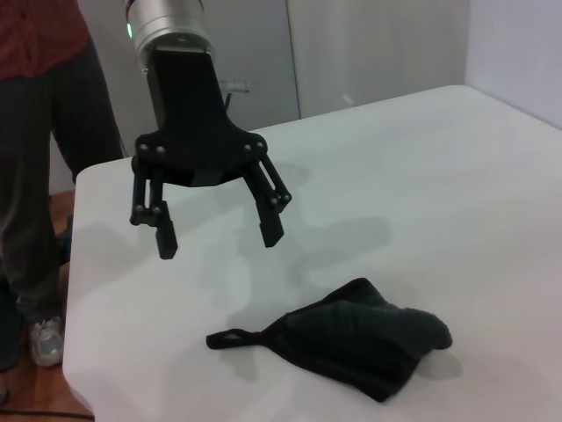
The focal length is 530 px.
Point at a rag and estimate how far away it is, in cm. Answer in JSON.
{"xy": [350, 345], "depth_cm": 37.4}
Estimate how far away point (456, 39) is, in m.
1.153
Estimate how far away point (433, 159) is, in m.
0.626
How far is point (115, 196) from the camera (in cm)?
62.8
